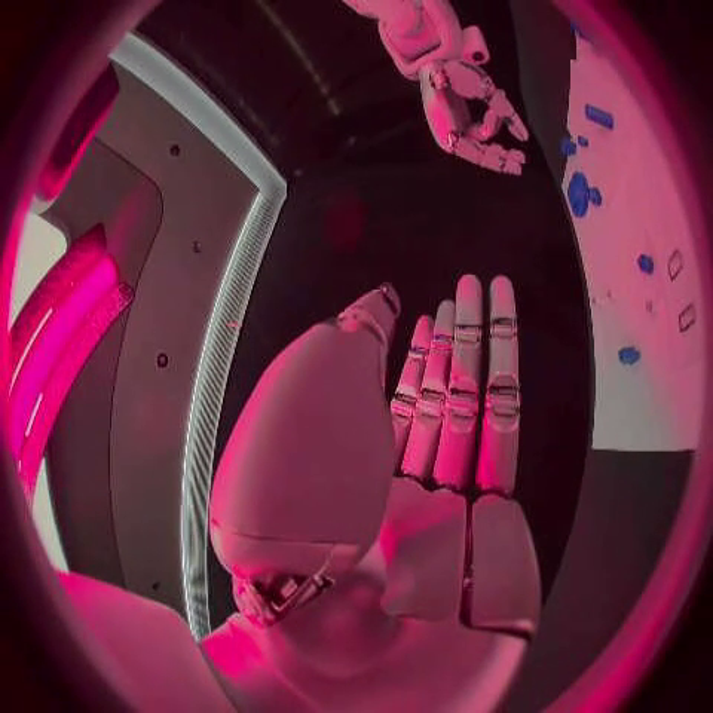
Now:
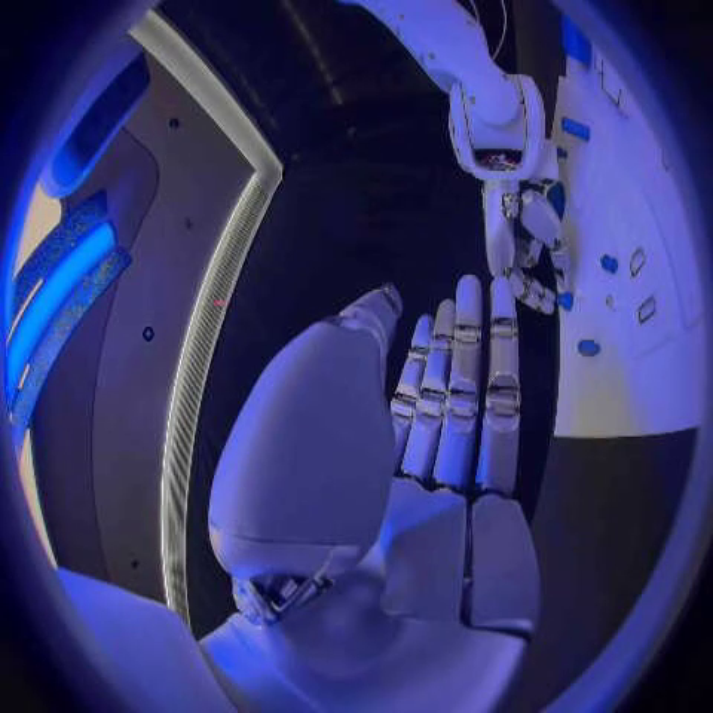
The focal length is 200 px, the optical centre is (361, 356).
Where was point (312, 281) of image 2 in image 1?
[323, 296]
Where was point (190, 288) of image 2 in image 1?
[202, 312]
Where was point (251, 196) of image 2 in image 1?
[257, 216]
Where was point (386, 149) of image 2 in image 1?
[389, 154]
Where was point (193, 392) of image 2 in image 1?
[210, 415]
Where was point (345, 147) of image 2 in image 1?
[347, 157]
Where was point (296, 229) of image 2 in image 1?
[304, 245]
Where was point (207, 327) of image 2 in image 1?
[221, 349]
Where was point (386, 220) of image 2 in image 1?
[395, 227]
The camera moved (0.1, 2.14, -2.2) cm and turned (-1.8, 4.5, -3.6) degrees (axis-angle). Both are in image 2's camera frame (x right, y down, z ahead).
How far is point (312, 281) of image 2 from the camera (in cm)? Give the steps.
Match in image 1: (323, 296)
Lens distortion: too large to triangulate
Depth ≈ 94.7 cm
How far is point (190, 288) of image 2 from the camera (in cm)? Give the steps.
Match in image 1: (202, 312)
Lens distortion: too large to triangulate
Depth ≈ 105.7 cm
